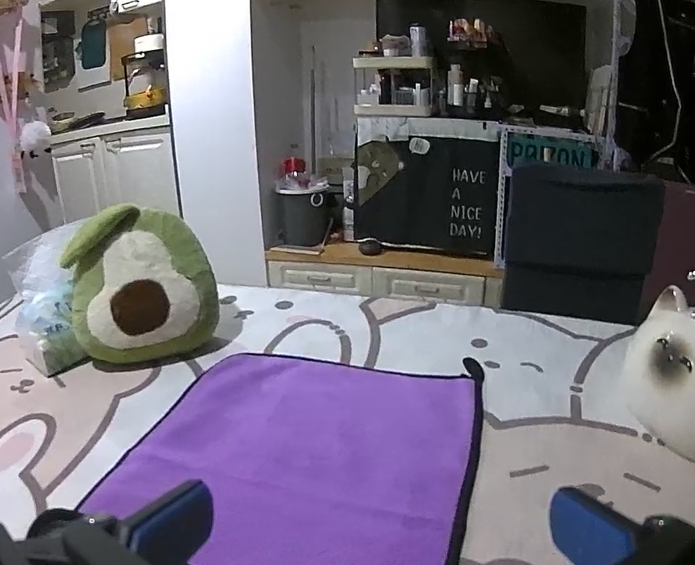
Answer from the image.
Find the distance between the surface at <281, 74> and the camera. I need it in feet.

around 7.6 ft

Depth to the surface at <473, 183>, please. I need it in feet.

around 6.9 ft

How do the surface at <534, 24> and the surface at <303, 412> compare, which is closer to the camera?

the surface at <303, 412>

